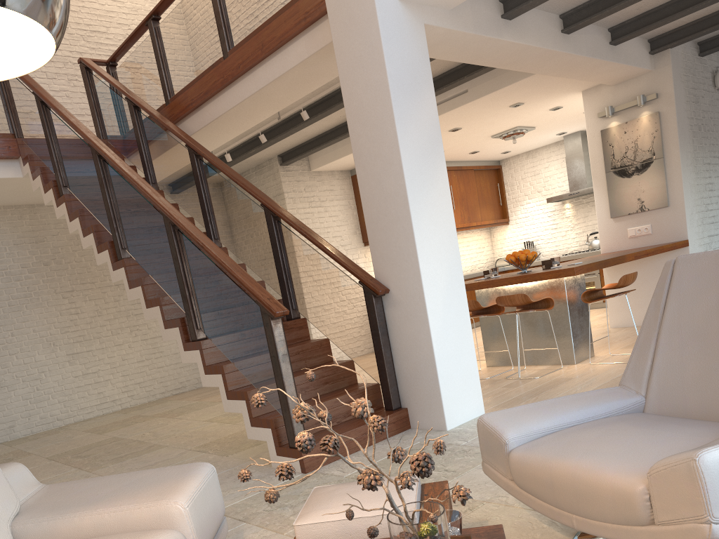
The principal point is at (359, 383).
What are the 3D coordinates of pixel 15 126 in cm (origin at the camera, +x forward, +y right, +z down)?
(639, -359, -268)

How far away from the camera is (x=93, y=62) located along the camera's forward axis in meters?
6.80

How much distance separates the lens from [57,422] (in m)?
8.05

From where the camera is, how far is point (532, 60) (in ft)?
17.7

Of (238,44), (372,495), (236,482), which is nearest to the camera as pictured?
(372,495)

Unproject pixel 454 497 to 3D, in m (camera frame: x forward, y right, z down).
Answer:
(1.06, 0.17, 0.20)

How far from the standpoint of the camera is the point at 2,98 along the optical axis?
6.35m

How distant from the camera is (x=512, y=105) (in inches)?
283

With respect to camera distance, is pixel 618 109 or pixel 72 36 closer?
pixel 618 109

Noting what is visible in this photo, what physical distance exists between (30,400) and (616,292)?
24.4 feet

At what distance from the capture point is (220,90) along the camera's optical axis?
219 inches

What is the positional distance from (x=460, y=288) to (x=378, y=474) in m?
3.39

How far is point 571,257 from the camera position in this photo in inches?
392

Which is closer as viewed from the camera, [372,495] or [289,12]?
[372,495]

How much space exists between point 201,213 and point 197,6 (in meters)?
1.84

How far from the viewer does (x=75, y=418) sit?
819 centimetres

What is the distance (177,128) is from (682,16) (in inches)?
185

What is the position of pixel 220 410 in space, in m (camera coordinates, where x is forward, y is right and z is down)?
(6.93, -1.58, 0.31)

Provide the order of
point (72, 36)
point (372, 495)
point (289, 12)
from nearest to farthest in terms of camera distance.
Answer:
point (372, 495), point (289, 12), point (72, 36)

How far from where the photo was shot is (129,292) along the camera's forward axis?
5.22 m

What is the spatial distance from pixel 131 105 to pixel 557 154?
279 inches

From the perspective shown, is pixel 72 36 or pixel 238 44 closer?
pixel 238 44

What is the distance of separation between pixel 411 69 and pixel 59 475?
4.22 m
